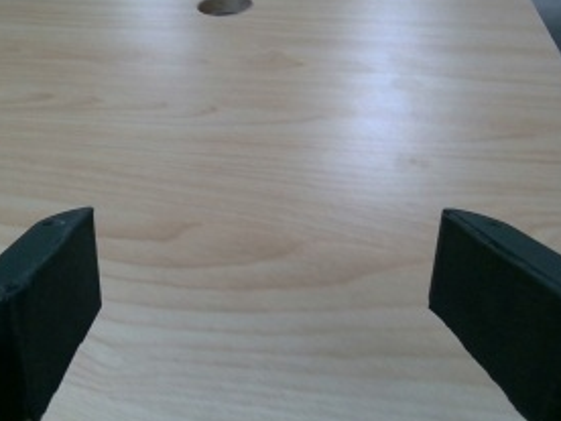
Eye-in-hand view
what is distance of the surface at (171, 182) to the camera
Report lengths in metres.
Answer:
0.230 m
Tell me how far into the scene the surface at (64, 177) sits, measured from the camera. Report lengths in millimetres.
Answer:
232 mm
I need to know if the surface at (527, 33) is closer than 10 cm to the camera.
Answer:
no
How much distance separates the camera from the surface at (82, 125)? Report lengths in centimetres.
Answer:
26.5 cm
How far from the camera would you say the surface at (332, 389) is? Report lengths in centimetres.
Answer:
15.9 cm
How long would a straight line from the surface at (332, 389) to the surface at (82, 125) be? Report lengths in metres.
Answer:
0.212 m
